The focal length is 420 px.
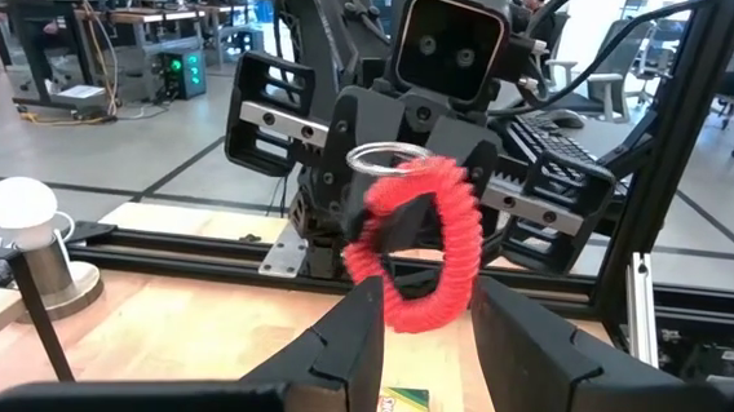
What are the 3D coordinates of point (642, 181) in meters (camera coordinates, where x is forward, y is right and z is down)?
(0.430, 0.295, -0.026)

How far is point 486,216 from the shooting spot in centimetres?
20.6

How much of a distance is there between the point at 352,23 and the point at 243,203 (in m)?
2.371

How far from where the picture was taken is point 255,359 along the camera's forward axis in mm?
448

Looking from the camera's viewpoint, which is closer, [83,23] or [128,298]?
[128,298]

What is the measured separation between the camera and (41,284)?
1.627 feet

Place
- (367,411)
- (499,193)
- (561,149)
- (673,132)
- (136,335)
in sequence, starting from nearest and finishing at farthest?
(367,411)
(499,193)
(673,132)
(136,335)
(561,149)

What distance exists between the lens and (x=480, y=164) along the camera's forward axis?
17.6 cm

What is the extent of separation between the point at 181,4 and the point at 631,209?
5.470m

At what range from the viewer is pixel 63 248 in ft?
1.737

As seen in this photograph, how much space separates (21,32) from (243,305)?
4455mm

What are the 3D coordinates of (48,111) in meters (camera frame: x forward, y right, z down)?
(3.968, -2.915, -0.863)

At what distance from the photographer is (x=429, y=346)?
1.547ft

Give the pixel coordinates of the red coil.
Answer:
[433,255]

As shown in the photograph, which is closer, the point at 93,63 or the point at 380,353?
the point at 380,353

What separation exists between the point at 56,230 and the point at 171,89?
4.563m

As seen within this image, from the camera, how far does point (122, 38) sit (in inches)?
162.82

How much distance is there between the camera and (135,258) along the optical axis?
0.579 meters
